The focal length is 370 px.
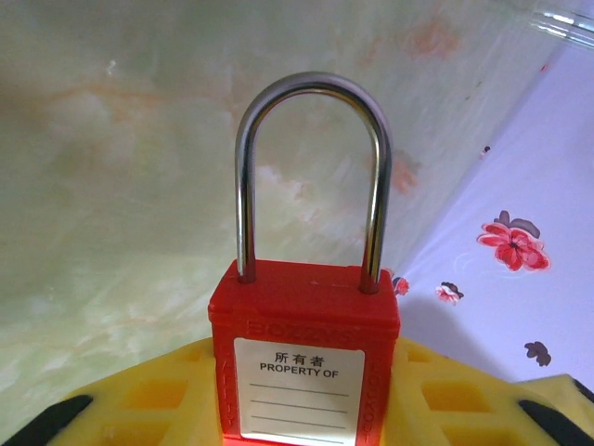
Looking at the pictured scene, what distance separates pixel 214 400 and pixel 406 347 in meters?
0.044

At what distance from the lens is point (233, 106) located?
93mm

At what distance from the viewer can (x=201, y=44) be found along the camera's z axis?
75 millimetres

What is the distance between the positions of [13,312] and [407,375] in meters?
0.083

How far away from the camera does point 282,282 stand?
0.079 meters

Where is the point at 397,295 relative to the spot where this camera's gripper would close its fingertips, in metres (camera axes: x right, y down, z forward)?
(0.191, 0.110, 0.600)

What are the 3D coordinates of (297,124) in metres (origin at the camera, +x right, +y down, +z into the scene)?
(0.000, -0.033, 0.122)

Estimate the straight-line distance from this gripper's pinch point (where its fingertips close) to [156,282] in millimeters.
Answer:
48

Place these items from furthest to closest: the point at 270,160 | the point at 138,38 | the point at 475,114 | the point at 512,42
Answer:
the point at 475,114
the point at 512,42
the point at 270,160
the point at 138,38

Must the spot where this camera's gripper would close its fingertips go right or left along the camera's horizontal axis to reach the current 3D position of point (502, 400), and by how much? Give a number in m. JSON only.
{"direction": "right", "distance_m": 0.035}

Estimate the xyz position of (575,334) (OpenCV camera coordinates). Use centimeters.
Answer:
(45.6, 18.2, 59.1)

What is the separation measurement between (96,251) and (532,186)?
2.363 feet

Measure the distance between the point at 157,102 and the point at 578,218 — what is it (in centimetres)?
72.9

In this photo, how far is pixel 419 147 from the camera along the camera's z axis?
26.9cm

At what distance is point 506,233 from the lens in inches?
25.27

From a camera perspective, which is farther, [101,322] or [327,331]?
[101,322]

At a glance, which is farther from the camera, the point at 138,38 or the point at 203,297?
the point at 203,297

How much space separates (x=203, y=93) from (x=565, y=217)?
2.336ft

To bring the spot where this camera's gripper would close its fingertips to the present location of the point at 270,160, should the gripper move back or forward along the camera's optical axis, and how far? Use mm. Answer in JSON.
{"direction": "forward", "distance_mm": 26}

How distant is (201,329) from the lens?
155 mm

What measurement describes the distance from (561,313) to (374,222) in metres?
0.694

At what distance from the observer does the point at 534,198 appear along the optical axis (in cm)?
63.1

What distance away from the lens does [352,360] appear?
2.86 inches

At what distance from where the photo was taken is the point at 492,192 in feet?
2.155

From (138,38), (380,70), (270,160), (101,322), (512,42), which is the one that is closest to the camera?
(138,38)

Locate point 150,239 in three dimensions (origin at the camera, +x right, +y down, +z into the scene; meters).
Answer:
(-0.039, 0.004, 0.098)
